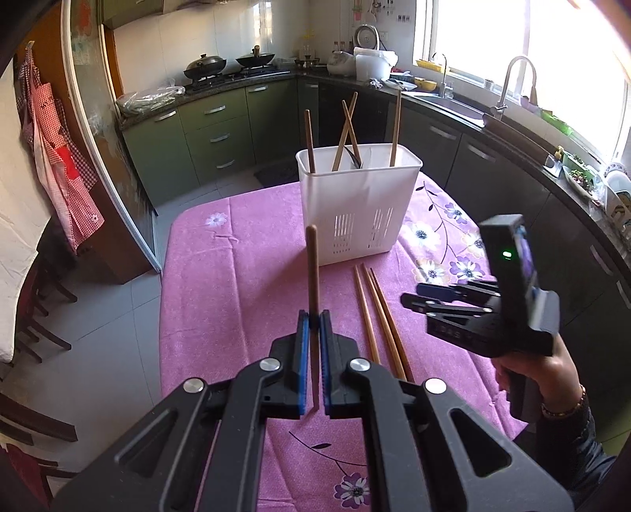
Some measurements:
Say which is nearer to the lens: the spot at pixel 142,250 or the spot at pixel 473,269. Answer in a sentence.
The spot at pixel 473,269 is nearer.
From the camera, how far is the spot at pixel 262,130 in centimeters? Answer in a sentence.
The spot at pixel 262,130 sits about 162.8 centimetres away.
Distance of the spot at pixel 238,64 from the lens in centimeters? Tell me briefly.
Roughly 145.1 centimetres from the viewpoint.
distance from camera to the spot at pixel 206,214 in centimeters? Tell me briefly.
Roughly 45.1 centimetres.
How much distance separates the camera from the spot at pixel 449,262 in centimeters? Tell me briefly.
36.3 centimetres.
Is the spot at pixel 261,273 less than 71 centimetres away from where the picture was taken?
Yes
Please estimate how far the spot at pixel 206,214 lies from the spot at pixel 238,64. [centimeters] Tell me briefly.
Estimated: 185.3 centimetres.
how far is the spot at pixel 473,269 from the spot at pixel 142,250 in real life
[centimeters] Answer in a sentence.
I'd say 142.9 centimetres.
